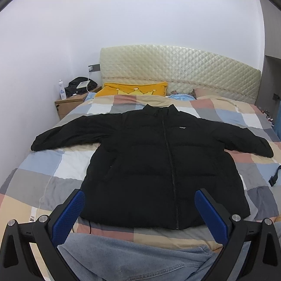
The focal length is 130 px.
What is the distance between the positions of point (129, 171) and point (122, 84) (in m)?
1.077

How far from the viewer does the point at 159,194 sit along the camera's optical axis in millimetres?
352

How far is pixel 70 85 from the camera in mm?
1363

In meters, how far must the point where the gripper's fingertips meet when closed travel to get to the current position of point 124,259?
0.221

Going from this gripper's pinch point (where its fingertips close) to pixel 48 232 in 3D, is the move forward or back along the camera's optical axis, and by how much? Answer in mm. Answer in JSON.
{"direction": "back", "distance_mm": 77}

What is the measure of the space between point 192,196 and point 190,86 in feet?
3.776

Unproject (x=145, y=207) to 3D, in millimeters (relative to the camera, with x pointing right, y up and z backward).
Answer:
(13, -176, -319)

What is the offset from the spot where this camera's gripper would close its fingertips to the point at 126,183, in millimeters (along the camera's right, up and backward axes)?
(-42, -82, -251)

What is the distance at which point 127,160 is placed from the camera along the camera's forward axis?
0.472 metres

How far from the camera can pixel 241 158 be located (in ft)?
1.719

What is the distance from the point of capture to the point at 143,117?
73.1 cm

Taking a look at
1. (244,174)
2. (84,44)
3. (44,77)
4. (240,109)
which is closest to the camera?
(244,174)

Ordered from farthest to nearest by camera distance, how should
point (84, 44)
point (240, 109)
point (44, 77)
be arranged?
point (84, 44), point (44, 77), point (240, 109)

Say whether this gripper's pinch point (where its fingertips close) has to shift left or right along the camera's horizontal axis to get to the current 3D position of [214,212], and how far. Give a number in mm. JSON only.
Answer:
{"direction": "right", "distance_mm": 51}

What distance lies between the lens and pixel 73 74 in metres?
1.428

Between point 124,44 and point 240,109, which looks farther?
point 124,44

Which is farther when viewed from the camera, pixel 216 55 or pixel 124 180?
pixel 216 55

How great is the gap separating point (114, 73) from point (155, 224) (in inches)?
53.72

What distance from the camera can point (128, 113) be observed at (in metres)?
0.760

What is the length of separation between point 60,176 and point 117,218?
12.31 inches

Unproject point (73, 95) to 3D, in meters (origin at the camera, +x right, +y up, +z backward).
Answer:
(-0.729, 0.505, -1.266)

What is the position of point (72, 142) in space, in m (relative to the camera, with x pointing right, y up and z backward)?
(-0.332, -0.005, -0.590)

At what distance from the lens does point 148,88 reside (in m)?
1.115

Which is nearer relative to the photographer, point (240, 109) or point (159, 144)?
point (159, 144)

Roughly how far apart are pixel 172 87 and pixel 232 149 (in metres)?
0.889

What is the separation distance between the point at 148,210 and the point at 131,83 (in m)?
1.231

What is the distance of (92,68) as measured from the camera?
1365mm
